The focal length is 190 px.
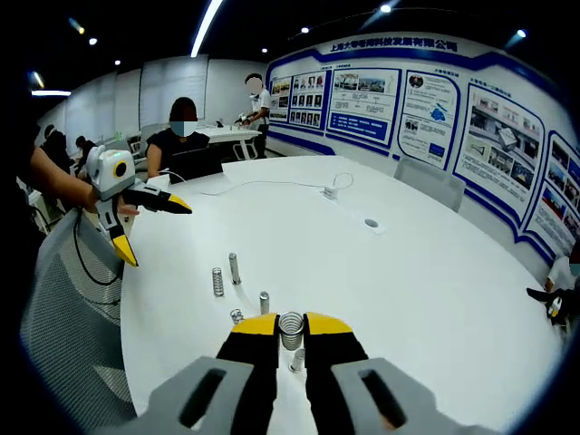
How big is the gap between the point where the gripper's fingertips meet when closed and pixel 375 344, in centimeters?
17.7

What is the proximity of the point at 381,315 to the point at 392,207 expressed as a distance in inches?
17.82

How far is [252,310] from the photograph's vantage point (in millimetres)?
251

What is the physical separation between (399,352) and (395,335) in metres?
0.031

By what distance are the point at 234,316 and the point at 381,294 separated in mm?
244

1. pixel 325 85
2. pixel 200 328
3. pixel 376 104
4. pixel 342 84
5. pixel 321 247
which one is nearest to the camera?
pixel 200 328

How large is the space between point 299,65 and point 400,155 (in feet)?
8.708

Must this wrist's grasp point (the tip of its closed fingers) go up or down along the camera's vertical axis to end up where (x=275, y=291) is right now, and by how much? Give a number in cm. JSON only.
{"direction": "down", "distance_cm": 4.3}

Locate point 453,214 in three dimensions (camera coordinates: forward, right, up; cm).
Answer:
(65.4, 74.1, 4.7)

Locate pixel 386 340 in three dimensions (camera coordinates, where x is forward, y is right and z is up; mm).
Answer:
(216, 135, -168)

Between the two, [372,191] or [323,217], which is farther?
[372,191]

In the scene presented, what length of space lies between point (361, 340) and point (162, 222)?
496mm

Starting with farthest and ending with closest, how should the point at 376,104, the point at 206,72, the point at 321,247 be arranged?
1. the point at 206,72
2. the point at 376,104
3. the point at 321,247

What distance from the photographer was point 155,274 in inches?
10.66

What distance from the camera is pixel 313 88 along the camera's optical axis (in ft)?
8.789

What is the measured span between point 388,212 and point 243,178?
533 mm

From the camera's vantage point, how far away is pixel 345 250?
38.7cm

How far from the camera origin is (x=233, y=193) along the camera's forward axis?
57.0cm

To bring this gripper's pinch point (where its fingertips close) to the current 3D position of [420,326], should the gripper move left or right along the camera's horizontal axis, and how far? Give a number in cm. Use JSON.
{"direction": "right", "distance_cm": 20.6}

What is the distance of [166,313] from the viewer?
0.216 meters

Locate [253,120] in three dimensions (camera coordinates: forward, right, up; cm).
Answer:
(236.1, -57.0, 147.2)

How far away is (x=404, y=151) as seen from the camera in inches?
71.52

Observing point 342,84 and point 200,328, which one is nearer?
point 200,328

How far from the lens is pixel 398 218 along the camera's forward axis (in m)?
0.536

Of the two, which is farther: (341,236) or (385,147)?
(385,147)

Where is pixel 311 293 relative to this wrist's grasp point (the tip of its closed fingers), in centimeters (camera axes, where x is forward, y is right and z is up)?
(16.4, 2.4, -4.8)

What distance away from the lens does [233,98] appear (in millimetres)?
3774
